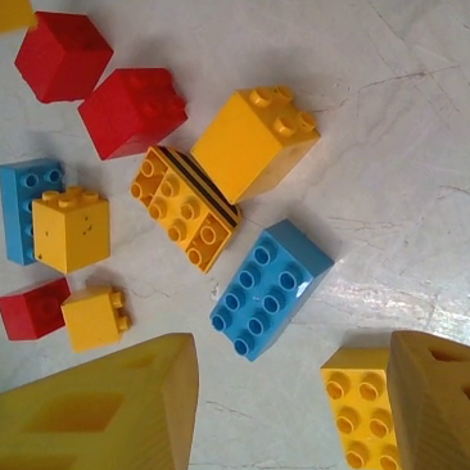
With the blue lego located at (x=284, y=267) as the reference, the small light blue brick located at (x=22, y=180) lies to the left in the picture.
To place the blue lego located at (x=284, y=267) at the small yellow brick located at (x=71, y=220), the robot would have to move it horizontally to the left in the image.
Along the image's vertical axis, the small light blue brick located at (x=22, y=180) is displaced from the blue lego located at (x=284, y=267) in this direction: up.
